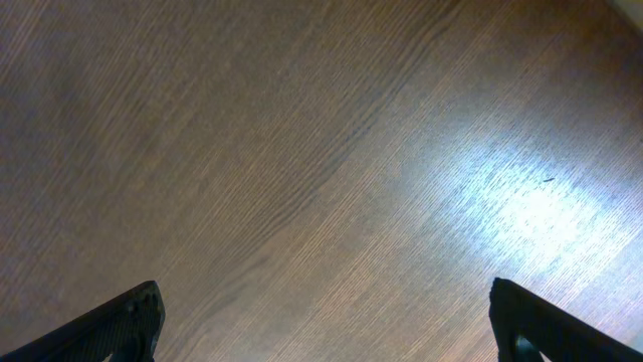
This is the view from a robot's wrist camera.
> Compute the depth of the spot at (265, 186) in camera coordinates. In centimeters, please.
30.1 cm
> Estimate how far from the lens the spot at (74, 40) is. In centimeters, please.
26.8 cm
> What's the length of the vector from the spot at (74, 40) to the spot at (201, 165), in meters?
0.143 m
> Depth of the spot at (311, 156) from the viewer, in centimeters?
29.8 cm
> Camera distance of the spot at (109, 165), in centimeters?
29.0 cm
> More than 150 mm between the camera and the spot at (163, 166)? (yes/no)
Yes
